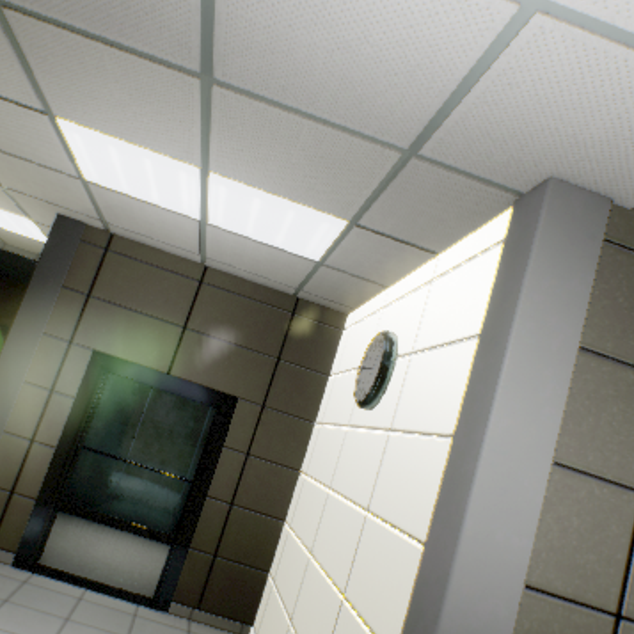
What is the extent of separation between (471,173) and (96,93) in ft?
6.51

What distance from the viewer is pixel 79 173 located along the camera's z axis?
429cm

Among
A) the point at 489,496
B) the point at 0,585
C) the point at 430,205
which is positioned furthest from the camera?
the point at 0,585

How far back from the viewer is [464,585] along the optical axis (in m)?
2.22

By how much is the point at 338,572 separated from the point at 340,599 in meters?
0.20

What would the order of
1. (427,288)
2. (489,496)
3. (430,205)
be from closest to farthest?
(489,496) < (430,205) < (427,288)

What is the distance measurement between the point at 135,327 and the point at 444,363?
349cm

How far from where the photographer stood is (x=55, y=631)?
4004 millimetres

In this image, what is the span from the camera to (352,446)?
165 inches

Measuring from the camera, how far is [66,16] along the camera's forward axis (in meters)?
2.42

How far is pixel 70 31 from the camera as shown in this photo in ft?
8.28

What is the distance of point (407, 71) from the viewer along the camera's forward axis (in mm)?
2195

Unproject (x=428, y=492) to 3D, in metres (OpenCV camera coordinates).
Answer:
(0.51, 0.83, 2.71)

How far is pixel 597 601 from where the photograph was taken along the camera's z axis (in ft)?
7.70

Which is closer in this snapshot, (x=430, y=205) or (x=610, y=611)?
(x=610, y=611)

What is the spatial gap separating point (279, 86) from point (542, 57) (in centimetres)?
106

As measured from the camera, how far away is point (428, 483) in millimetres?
2746

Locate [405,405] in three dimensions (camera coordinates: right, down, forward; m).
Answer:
(0.51, 0.53, 3.41)

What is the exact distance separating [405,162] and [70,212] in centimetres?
380

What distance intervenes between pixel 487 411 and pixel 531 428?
186 mm

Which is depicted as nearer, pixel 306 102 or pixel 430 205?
pixel 306 102

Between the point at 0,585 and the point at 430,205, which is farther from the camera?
the point at 0,585

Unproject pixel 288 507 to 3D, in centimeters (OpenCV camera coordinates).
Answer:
(-30, 188, 555)
